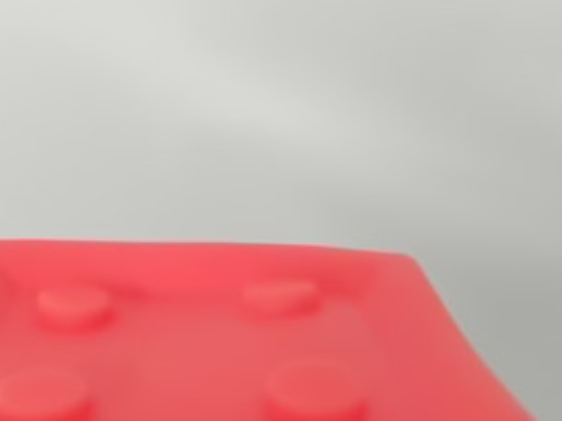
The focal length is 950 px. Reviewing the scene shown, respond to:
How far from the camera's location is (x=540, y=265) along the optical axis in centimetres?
25.1

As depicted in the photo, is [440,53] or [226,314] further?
[440,53]

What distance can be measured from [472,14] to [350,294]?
0.150 meters

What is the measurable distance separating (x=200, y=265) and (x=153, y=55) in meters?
0.138

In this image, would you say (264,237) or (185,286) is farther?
(264,237)

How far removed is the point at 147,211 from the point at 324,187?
0.148 feet

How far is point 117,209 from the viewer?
0.782 ft

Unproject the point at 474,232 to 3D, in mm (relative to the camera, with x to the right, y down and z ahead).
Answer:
(49, 6, 248)

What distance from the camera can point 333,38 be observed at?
0.764 ft

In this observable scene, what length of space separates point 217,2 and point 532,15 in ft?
0.247

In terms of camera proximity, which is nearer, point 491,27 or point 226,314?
point 226,314

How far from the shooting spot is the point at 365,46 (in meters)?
0.234

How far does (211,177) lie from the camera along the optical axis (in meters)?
0.238

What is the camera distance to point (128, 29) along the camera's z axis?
0.748 feet

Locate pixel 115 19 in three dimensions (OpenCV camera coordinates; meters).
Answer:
(-0.039, -0.045, 0.227)

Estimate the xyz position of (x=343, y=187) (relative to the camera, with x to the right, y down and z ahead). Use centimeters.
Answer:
(1.5, -0.6, 24.2)

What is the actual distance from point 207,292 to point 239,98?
0.140 meters

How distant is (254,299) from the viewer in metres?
0.095

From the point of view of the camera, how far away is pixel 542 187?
24.6 cm

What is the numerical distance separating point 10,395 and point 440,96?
18.3 cm

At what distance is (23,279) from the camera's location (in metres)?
0.098
